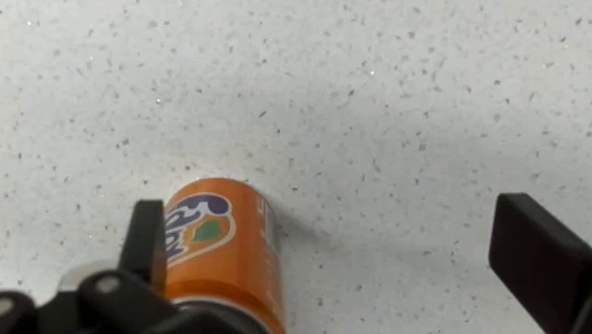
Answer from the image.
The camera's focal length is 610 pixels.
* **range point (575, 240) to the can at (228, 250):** 0.111 m.
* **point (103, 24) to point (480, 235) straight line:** 0.198 m.
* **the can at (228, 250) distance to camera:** 0.213 m.
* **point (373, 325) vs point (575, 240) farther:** Point (373, 325).
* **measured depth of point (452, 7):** 0.268 m.
